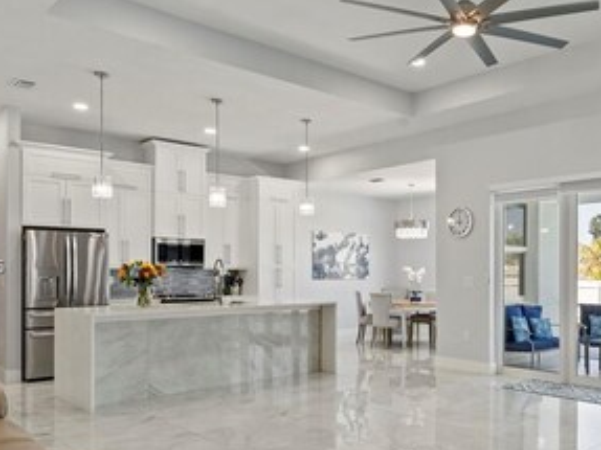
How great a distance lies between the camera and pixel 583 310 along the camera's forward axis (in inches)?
235

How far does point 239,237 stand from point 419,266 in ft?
13.9

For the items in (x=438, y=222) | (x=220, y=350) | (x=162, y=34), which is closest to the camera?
(x=162, y=34)

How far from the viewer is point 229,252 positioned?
942cm

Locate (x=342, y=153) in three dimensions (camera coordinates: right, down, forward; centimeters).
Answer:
(71, -107, 931)

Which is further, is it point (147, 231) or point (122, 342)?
point (147, 231)

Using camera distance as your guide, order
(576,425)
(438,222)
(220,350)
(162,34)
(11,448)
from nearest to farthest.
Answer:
(11,448), (576,425), (162,34), (220,350), (438,222)

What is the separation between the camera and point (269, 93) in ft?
20.9

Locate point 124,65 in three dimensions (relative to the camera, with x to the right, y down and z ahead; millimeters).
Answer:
(-1478, -1377, 5768)

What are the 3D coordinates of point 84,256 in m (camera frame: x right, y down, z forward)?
(-2.45, 0.40, 7.63)

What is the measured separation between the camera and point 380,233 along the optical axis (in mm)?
12220

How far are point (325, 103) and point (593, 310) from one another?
3638 millimetres

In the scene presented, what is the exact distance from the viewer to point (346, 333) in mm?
11138

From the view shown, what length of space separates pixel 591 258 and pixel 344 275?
235 inches

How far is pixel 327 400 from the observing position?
17.9ft

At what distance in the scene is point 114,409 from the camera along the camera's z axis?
5449 mm

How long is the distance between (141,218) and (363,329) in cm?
378

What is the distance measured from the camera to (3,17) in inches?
192

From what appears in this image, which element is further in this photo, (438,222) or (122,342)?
(438,222)

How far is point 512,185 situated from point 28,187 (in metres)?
5.46

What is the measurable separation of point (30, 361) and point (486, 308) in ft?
16.9

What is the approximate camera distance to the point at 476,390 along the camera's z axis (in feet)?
18.9

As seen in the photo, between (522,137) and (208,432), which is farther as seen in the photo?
(522,137)
